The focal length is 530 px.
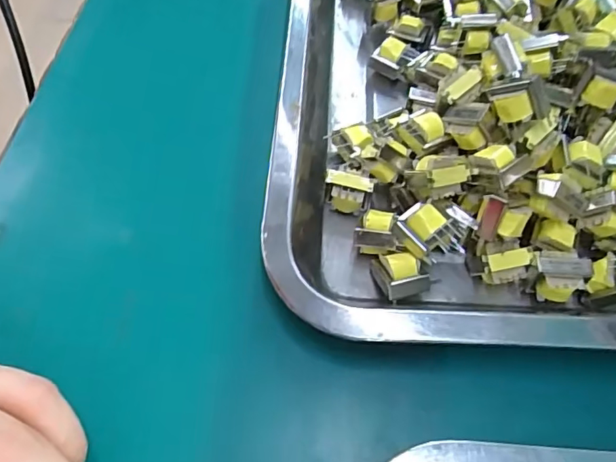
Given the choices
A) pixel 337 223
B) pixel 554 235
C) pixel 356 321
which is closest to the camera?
pixel 356 321

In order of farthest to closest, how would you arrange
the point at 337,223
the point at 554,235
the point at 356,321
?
the point at 337,223 > the point at 554,235 > the point at 356,321

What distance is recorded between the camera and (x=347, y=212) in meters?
0.232

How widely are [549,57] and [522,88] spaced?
0.047m

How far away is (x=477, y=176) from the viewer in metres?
0.206

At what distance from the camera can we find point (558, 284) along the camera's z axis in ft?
0.643

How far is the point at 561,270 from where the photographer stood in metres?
0.196

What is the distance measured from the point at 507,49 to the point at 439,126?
0.129ft

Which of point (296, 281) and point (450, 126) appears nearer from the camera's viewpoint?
point (296, 281)

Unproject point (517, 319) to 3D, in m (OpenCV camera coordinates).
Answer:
(0.074, 0.031, 0.187)

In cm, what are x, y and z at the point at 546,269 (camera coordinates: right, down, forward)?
(8.8, 1.4, 19.6)

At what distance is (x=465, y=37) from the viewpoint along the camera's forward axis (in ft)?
0.819

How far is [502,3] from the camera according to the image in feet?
0.869

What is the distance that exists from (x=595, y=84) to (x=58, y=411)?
0.231 meters

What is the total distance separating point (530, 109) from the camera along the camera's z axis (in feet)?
0.665

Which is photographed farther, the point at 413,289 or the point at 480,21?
the point at 480,21

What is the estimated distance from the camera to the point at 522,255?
8.02 inches

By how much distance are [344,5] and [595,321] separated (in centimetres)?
22.3

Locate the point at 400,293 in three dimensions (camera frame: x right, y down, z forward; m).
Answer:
(0.035, 0.023, 0.198)

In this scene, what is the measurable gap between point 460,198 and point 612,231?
0.057 meters

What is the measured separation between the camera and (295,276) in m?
0.194
